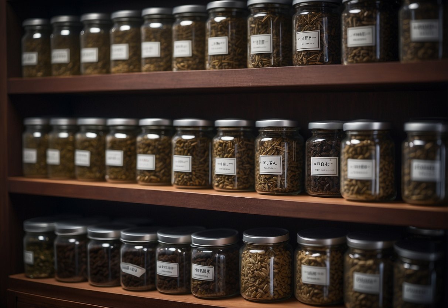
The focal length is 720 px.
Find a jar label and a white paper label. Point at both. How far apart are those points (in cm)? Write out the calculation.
Jar label: pixel (361, 36), depth ≈ 113.2 cm
White paper label: pixel (425, 170), depth ≈ 108.6 cm
Offset across the image ≈ 22.9 cm
Depth offset = 113.2 - 108.6 = 4.6 cm
Straight-line distance = √(offset across the image² + depth offset²) = √(22.9² + 4.6²) = 23.4 cm
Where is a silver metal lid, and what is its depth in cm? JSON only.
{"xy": [372, 240], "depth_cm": 115.3}
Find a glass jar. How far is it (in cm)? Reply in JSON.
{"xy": [367, 162], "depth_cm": 113.3}
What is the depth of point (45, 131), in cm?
146.7
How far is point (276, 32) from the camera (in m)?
1.22
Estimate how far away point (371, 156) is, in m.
1.14
